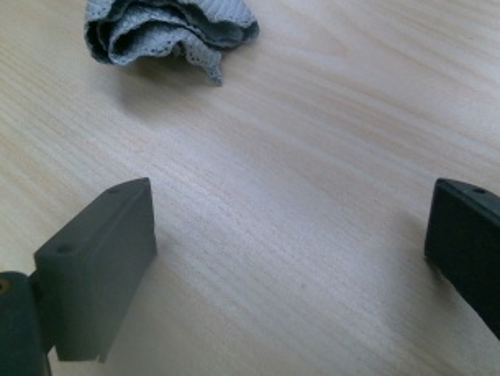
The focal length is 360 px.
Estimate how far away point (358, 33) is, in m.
0.15
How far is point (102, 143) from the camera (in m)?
0.12
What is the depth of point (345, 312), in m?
0.10
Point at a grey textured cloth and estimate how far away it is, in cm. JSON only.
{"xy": [154, 18], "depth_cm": 11.7}
